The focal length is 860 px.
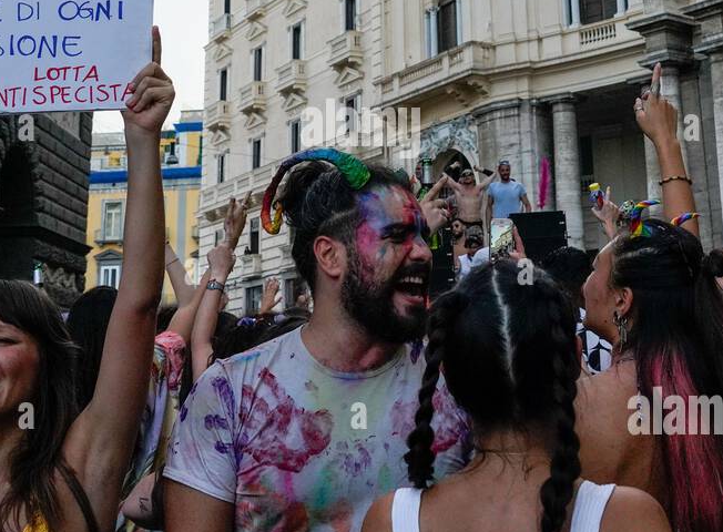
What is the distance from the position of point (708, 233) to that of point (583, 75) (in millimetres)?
5378

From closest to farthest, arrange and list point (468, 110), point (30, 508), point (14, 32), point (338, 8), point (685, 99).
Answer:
point (30, 508)
point (14, 32)
point (685, 99)
point (468, 110)
point (338, 8)

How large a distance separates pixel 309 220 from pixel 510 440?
97cm

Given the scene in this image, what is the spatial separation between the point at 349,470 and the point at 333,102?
28.5 metres

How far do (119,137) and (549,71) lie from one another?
40.0 m

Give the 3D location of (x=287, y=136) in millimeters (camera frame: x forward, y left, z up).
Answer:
(32102, 2796, 4916)

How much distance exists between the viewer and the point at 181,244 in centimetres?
4810

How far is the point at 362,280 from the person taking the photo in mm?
2277

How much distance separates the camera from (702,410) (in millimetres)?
2412

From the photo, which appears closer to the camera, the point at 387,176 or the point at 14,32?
the point at 387,176

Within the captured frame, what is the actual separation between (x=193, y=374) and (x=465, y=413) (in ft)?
6.74

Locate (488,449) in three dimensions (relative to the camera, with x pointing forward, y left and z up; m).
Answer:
(1.74, -0.25, -0.36)

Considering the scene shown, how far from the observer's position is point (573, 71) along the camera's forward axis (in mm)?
22150

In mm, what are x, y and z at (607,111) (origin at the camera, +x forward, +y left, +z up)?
(23507, -6835, 4315)

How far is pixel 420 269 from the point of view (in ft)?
7.73

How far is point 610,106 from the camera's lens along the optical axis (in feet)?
76.4

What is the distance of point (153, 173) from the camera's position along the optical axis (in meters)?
2.25

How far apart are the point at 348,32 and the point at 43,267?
1710 centimetres

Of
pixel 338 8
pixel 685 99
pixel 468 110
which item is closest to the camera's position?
pixel 685 99

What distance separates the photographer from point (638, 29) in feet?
65.9

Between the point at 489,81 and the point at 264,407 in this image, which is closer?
the point at 264,407

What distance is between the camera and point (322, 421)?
2.17 m

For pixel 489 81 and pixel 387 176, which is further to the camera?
pixel 489 81
